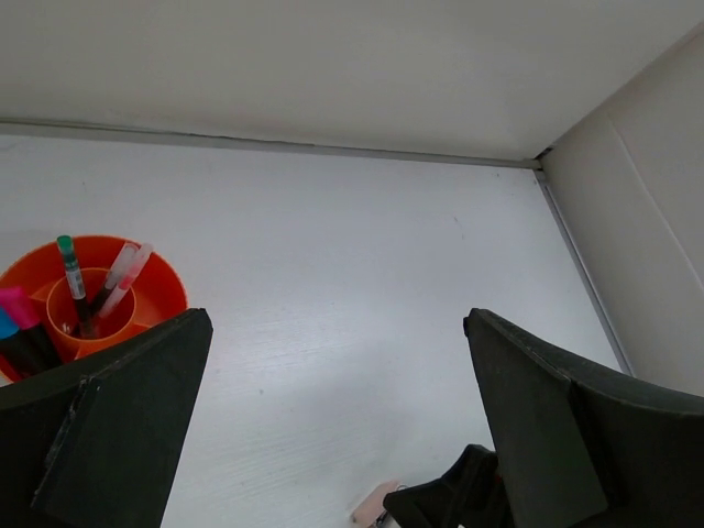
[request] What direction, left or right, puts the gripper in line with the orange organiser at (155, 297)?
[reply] That's left.
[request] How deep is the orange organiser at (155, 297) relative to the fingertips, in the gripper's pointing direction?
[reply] Approx. 6.4 inches.
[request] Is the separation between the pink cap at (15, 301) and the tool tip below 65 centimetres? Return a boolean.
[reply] True
